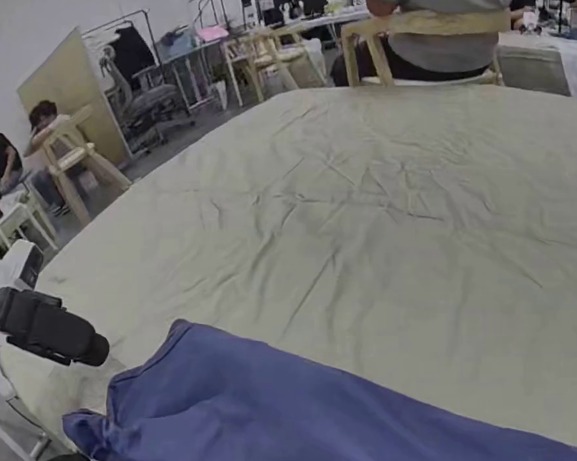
What depth would a depth sensor at the camera report for the point at [443, 36] in inches? Return JSON.
Answer:
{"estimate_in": 39.6}
Tell me if the point at [425, 156] is farther away than the point at [256, 454]. Return JSON.
Answer:
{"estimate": true}
At what distance from the camera does the point at [134, 343] appear in inches? Return JSON.
Answer:
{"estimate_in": 16.8}
From this vantage point, how far off is the point at [168, 391] in inches? Return JSON.
Answer:
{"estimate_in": 11.6}
Can you tell if the point at [470, 342] is more than 20 in away from the camera? Return JSON.
Answer:
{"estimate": false}
Next, the distance between the point at [425, 156] and the point at [168, 391]. I need it in inches. Return JSON.
Answer:
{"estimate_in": 19.9}
